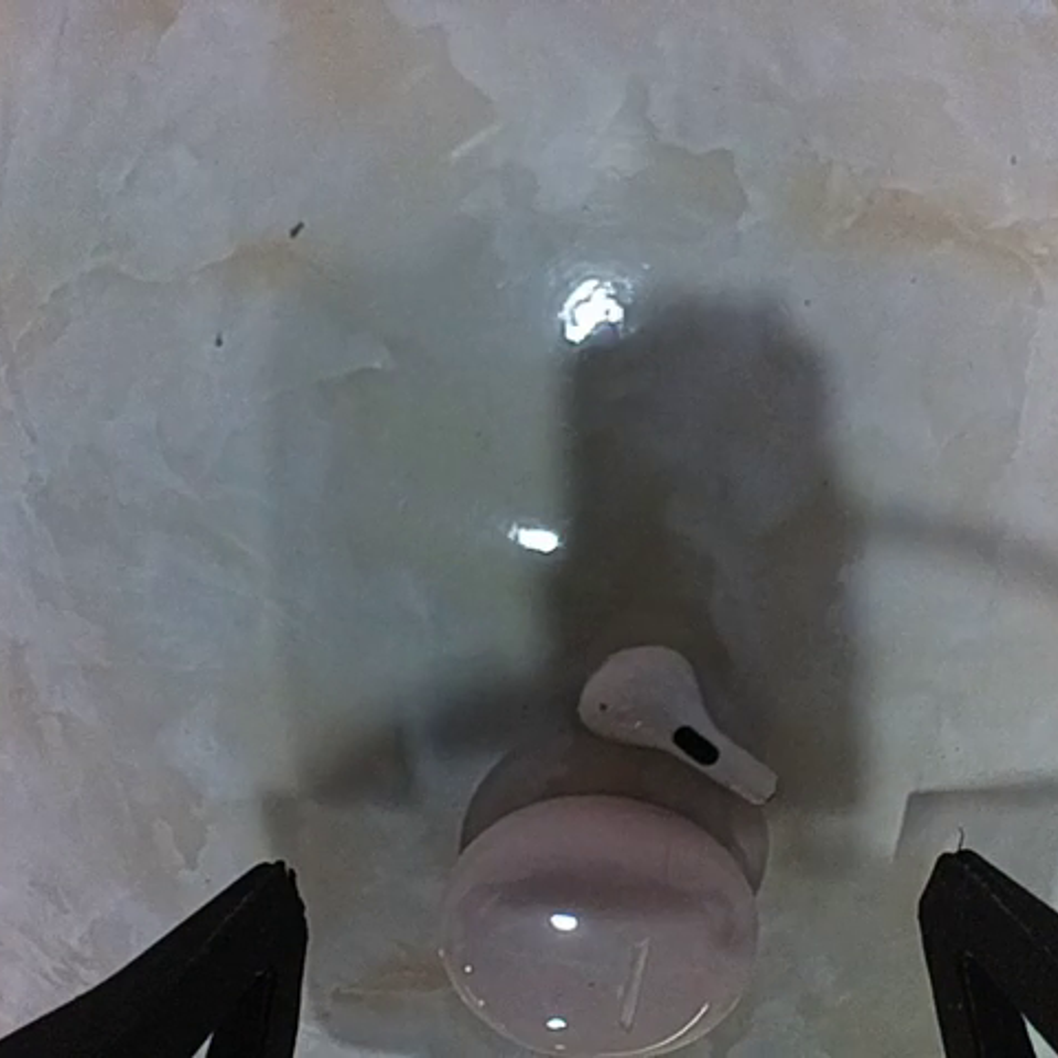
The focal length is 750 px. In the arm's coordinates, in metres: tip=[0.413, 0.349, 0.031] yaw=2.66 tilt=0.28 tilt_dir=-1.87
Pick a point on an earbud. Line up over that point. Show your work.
Earbud: at (642, 699)
Going straight down, the gripper lands at: (614, 906)
Offset right in the image ≈ 0.003 m
Offset up in the image ≈ 0.029 m
Image right, in the arm's axes = (cos(yaw), sin(yaw)) = (cos(2.66), sin(2.66)) = (-0.886, 0.463)
Image up, in the arm's axes = (-sin(yaw), cos(yaw)) = (-0.463, -0.886)
Move = offset right * image right + offset up * image up = 0.003 * (-0.886, 0.463) + 0.029 * (-0.463, -0.886) = (-0.016, -0.024) m
Goal = tip + move = (0.413, 0.349) + (-0.016, -0.024) = (0.397, 0.325) m
Distance to move = sqrt((-0.016)^2 + (-0.024)^2) = 0.029 m
Lined up before moving (within 0.02 m)? 0.029 >= 0.02, so no
